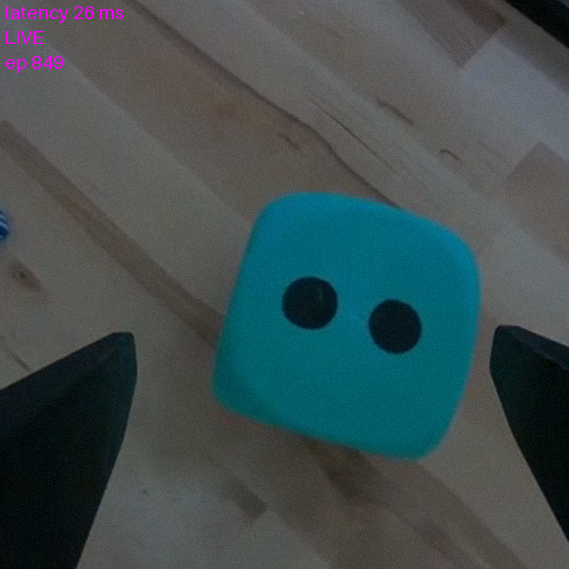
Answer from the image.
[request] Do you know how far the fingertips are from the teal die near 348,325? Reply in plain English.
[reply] The gap is 0.064 metres.
